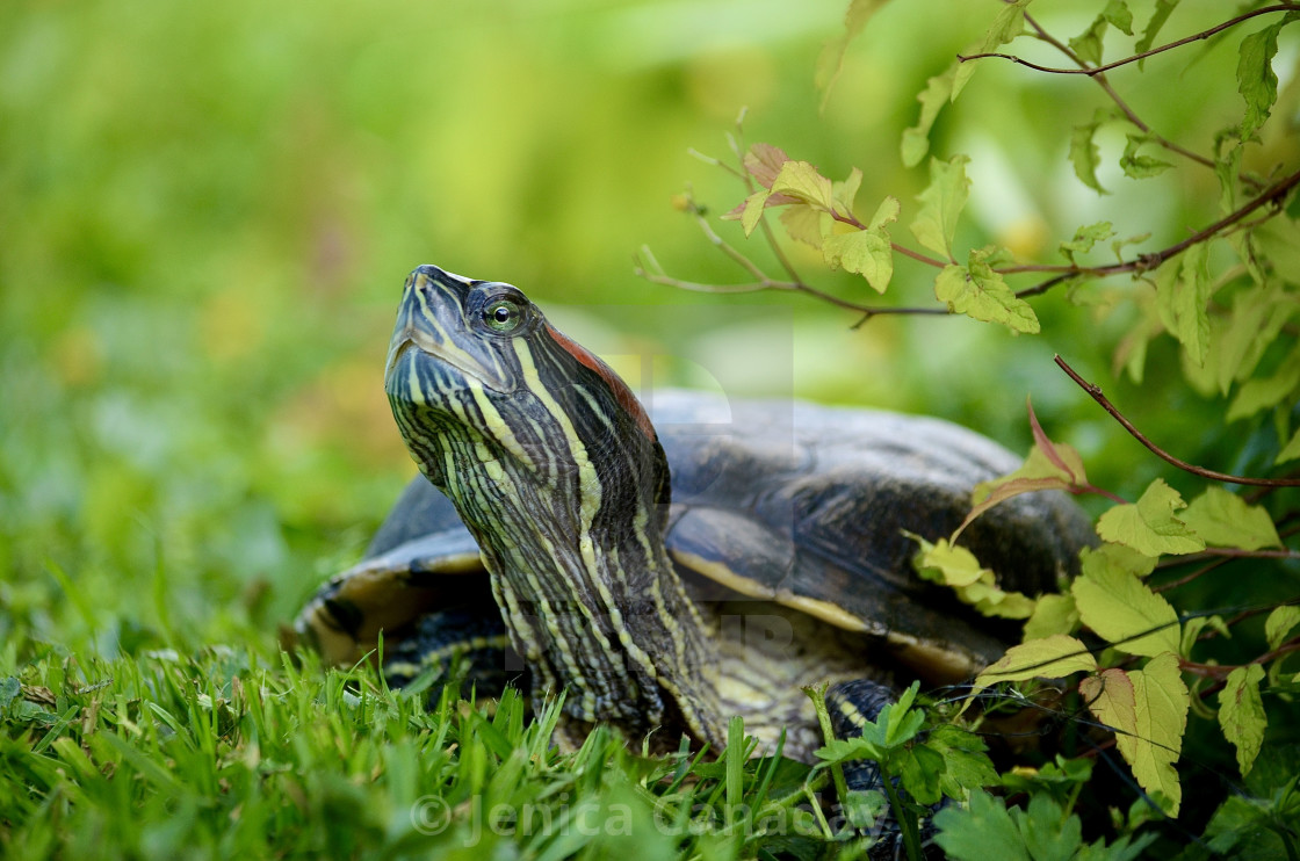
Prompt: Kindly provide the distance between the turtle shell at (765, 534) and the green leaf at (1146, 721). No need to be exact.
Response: 0.09 m.

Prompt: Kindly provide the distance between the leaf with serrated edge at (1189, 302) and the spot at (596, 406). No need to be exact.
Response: 0.12 m.

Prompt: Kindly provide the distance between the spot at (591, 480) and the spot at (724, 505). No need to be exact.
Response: 0.05 m.

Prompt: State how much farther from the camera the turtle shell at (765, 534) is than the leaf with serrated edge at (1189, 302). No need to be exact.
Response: 0.05 m.

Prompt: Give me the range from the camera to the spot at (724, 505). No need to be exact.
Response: 0.30 m.

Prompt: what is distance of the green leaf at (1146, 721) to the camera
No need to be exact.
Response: 0.23 m.

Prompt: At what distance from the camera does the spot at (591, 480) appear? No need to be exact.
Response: 0.26 m.

